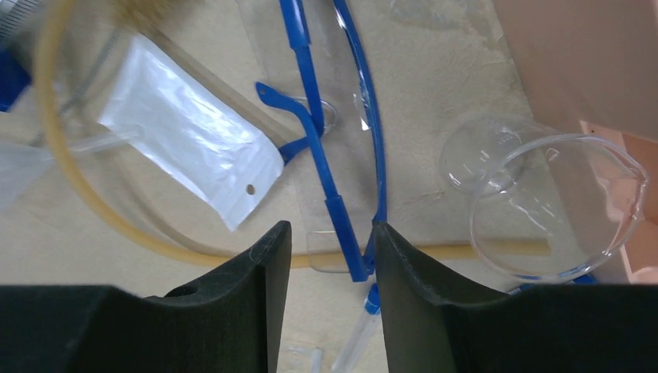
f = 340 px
Operator: Taking x as the pixel column, increasing rightward, which object would argmin over x return: the peach divider at (559, 47) or the amber rubber tubing at (66, 164)?
Robot: The amber rubber tubing.
Operator: With left and right reversed by mistake, which of the amber rubber tubing at (66, 164) or the peach divider at (559, 47) would be picked as 'the one on the left'?
Robot: The peach divider.
Operator: Cutting a taut straight cable from the camera to each object, which object, the peach divider at (559, 47) or the amber rubber tubing at (66, 164), gets the longer cable?
Robot: The amber rubber tubing.
Operator: Were both items moved onto the same ray from the camera without changing their distances, which would be the occluder, the peach divider at (559, 47) or the amber rubber tubing at (66, 164)?
Robot: The peach divider.
